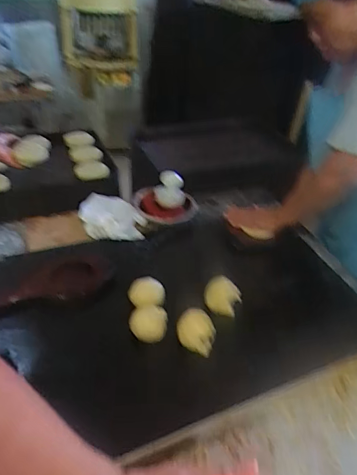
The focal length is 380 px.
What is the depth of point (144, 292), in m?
0.826
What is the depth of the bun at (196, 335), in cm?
78.0
